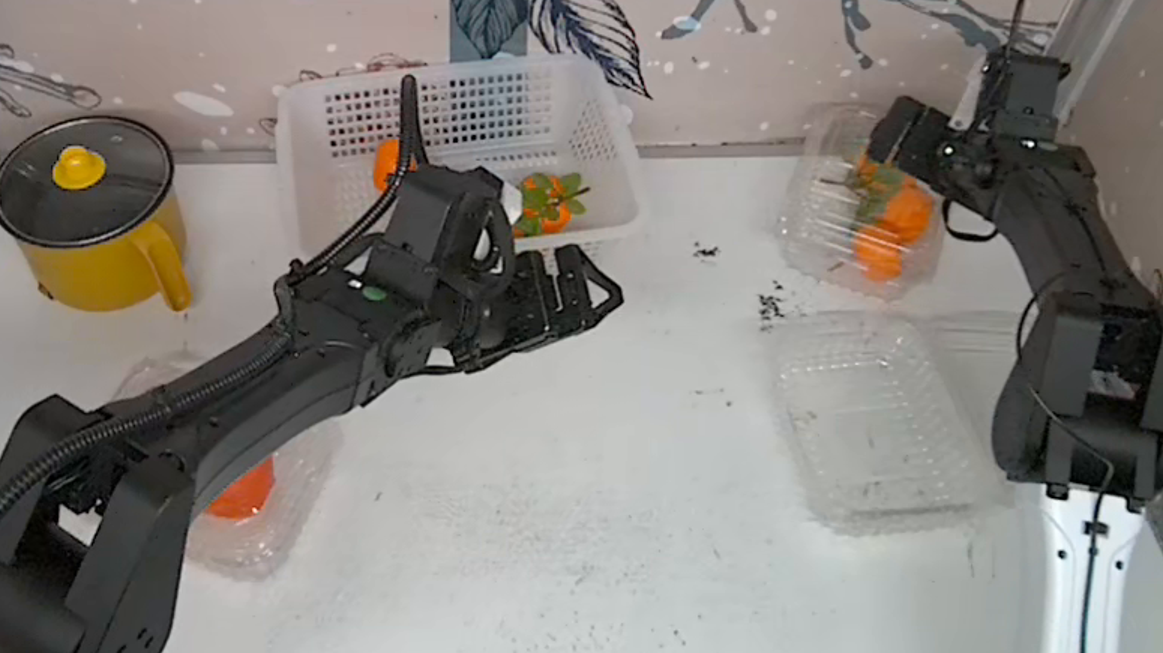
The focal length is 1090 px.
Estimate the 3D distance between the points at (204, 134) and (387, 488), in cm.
50.3
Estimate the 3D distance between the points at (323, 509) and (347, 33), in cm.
50.1
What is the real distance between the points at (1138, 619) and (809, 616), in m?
0.267
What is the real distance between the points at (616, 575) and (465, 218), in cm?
37.5
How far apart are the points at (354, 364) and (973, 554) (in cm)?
61.3
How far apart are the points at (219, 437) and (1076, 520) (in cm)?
54.0
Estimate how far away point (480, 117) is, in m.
1.211
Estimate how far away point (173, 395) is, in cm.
56.1
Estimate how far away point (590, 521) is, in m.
0.946
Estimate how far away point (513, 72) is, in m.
1.189
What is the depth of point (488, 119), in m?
1.212
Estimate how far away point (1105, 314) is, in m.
0.707
